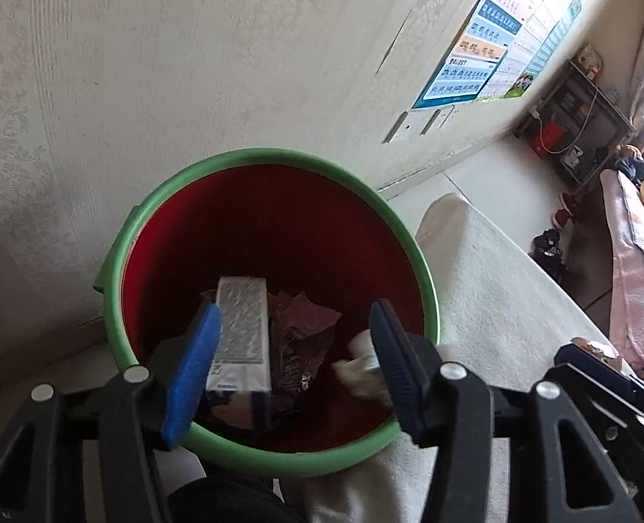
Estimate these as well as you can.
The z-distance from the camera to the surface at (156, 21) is 0.179m.
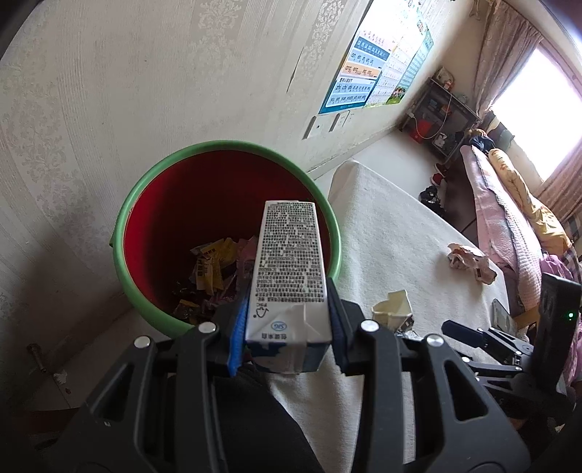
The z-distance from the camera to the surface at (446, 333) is 0.183m.
